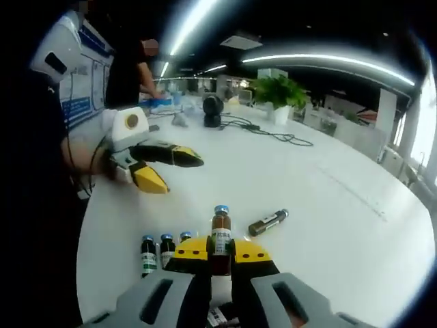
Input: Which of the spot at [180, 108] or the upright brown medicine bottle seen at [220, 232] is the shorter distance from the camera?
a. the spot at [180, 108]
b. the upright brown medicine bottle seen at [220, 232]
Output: b. the upright brown medicine bottle seen at [220, 232]
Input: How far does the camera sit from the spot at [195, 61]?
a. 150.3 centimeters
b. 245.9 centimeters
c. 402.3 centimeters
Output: c. 402.3 centimeters
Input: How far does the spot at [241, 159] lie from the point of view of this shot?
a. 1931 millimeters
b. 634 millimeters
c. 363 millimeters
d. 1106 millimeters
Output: c. 363 millimeters
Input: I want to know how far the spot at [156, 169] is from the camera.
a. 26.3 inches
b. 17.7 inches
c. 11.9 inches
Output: c. 11.9 inches
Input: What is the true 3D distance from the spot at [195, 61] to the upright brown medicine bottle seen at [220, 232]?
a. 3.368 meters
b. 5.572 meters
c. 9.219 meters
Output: b. 5.572 meters
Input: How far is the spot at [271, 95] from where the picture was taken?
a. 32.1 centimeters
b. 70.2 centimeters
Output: b. 70.2 centimeters
